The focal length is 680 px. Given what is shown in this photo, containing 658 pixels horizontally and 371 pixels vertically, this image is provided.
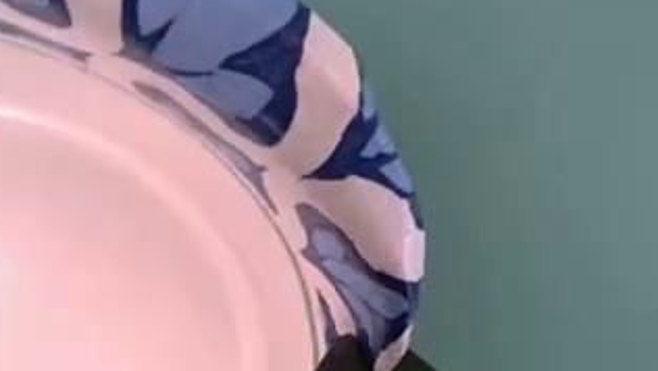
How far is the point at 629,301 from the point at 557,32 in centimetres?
6.5

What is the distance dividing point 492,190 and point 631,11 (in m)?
0.046

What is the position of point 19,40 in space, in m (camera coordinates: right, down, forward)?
(-0.054, -0.025, 0.118)

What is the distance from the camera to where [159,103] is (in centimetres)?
12.2

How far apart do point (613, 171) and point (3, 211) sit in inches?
5.10

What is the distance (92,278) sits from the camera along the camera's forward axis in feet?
0.448

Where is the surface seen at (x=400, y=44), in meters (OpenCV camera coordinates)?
(0.015, -0.028, 0.143)

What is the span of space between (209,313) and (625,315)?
98mm

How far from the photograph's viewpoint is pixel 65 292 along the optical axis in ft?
0.449

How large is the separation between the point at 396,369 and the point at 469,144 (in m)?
0.071

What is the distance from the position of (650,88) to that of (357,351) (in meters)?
0.093

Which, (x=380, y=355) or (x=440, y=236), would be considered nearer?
(x=380, y=355)

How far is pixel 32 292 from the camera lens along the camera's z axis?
13.6 cm

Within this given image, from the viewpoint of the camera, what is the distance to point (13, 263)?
13.5 centimetres

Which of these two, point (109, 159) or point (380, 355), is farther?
point (109, 159)

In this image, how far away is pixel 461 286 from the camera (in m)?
0.156

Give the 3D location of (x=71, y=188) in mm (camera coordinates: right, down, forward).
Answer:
(-51, 1, 132)

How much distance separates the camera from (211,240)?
13.4 cm

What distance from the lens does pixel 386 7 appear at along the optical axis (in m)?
0.141

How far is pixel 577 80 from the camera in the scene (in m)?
0.147
